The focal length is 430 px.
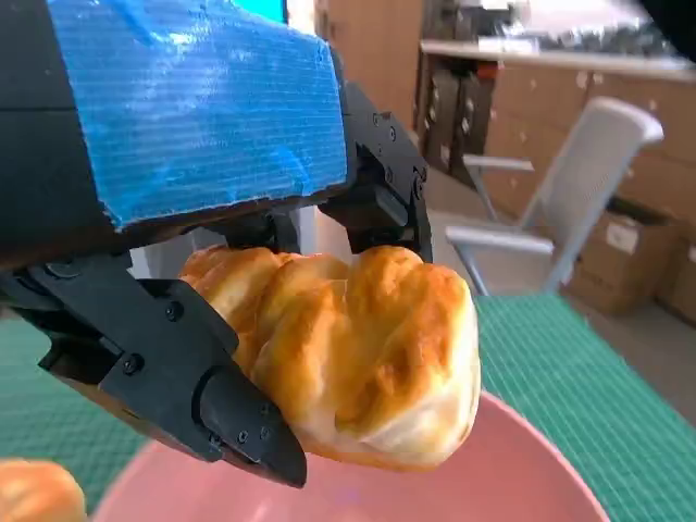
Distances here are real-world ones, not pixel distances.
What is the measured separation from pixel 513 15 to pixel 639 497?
3.092 m

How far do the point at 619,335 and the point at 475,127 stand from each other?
5.411 ft

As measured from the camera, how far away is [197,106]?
0.065 metres

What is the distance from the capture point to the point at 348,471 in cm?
25.0

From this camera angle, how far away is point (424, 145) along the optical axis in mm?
3330

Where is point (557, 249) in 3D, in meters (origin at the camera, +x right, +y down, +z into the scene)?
(0.462, -0.031, 0.930)

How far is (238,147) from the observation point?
7.2 cm

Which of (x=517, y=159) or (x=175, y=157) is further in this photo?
(x=517, y=159)

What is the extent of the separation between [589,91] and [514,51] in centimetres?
63.0

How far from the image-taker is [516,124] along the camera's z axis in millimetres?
2296

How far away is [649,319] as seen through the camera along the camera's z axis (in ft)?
5.296

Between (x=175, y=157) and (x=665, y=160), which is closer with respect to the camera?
(x=175, y=157)

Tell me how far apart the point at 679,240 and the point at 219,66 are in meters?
1.947

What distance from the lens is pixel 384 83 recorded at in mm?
3400

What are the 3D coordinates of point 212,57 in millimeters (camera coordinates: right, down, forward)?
(-21, -32, 67)

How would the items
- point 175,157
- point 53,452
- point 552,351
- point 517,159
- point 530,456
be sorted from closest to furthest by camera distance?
point 175,157 → point 530,456 → point 53,452 → point 552,351 → point 517,159

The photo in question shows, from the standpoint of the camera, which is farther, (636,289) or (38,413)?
(636,289)

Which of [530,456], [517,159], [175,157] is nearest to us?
[175,157]

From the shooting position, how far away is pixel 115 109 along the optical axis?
0.057 meters

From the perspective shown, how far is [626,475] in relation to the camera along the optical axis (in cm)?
28.6

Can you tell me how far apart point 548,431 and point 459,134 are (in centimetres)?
283.5

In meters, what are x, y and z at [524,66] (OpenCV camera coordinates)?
(0.926, -1.023, 2.200)

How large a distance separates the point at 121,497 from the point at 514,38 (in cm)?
307.3
